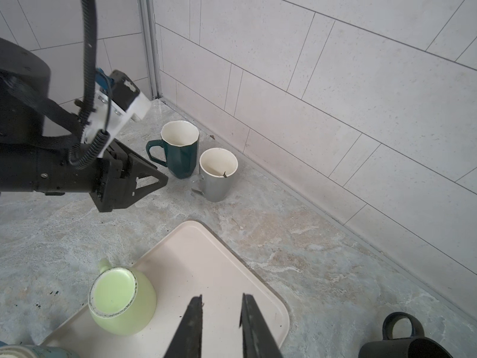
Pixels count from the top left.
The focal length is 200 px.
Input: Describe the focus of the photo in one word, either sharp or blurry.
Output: Sharp
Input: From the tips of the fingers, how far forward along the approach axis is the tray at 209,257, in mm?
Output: Approximately 245 mm
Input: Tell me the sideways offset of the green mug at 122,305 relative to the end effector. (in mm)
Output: Left: 121 mm
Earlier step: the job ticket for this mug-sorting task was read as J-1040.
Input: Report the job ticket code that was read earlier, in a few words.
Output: Job ticket J-1040
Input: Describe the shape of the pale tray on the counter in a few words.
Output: Rectangular with rounded corners
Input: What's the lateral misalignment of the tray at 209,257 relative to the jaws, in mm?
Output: Left: 22 mm
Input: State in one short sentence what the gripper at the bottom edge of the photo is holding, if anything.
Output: The gripper is not holding anything.
